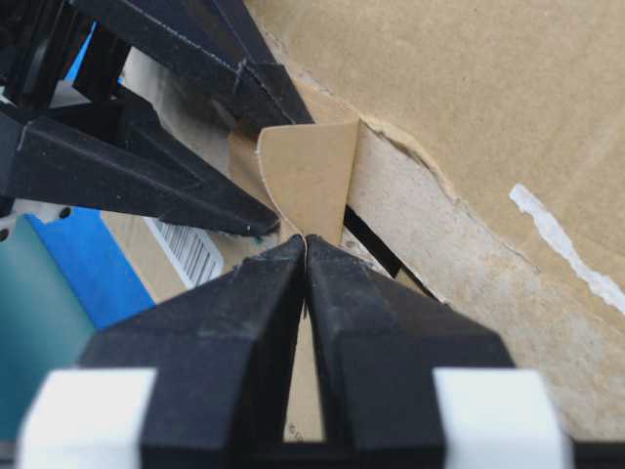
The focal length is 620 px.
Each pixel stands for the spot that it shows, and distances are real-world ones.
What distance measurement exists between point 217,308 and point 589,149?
8.5cm

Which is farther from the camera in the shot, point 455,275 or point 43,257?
point 43,257

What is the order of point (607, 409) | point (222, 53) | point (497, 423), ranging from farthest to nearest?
point (222, 53) > point (607, 409) > point (497, 423)

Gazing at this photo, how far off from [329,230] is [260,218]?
0.020 metres

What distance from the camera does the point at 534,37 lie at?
13.4cm

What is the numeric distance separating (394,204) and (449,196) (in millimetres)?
17

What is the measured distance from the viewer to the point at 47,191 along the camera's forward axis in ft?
0.531

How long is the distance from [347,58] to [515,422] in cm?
13.0

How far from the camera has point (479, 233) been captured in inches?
5.72

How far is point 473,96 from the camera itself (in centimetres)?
14.6

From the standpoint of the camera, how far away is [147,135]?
0.191 meters

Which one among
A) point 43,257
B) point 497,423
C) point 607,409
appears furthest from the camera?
point 43,257

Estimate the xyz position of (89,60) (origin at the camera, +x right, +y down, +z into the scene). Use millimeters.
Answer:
(-67, -54, 195)

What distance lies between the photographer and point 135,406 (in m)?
0.063

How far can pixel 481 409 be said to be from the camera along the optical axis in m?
0.064

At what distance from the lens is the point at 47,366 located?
1.758 ft

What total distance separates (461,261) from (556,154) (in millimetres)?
33

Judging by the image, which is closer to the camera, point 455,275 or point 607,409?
point 607,409

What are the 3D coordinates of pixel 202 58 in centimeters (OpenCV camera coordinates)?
(-2.4, -4.1, 14.9)

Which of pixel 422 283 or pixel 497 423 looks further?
pixel 422 283

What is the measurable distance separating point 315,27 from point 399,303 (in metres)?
0.114

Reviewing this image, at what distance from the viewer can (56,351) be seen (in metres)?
0.547

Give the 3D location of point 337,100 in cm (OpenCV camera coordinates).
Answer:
(1.0, -3.7, 17.7)
